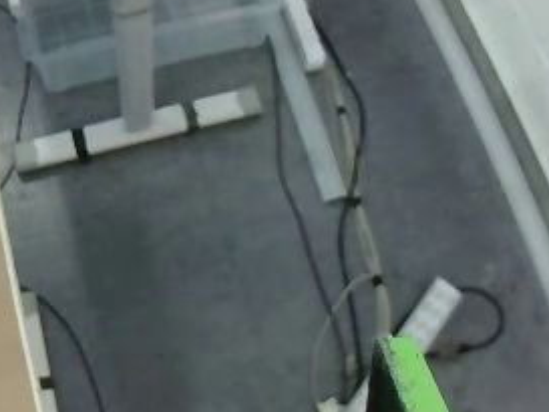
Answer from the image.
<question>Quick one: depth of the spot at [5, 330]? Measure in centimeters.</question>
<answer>42.5 cm.</answer>
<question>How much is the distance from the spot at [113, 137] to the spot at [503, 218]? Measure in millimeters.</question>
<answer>840 mm.</answer>
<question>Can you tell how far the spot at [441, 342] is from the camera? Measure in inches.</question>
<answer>55.5 in.</answer>
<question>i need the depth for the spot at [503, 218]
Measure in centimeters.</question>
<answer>153.0 cm.</answer>
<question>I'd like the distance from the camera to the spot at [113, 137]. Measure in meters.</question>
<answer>1.449 m.</answer>
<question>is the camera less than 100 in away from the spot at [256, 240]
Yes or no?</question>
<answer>Yes.</answer>
